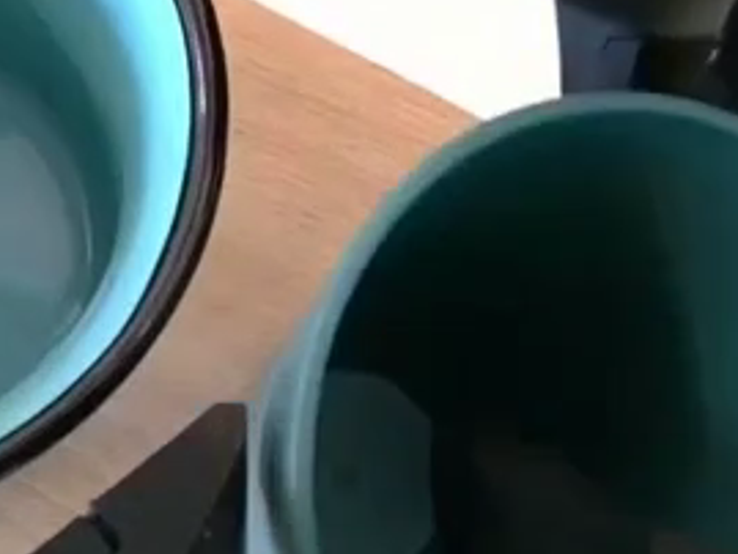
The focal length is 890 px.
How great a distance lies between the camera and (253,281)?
0.21 meters

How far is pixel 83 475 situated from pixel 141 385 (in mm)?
24

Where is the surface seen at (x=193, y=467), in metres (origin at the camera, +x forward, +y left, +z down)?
(0.084, 0.017, 0.018)

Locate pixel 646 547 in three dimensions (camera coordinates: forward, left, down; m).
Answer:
(0.072, -0.021, 0.021)

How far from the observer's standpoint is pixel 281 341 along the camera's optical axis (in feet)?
0.70

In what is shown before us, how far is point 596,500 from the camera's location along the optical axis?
0.08m

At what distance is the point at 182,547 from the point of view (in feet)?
0.22

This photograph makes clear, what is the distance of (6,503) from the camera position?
0.18 metres

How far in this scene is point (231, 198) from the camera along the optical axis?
0.21 meters

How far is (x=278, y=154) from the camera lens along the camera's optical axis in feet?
0.72

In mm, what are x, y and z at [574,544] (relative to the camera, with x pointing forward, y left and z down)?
(72, -16, 21)

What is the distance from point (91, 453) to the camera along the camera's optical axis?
7.61 inches

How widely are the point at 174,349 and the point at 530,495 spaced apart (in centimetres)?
13.6

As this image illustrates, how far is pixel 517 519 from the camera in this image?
0.265 ft
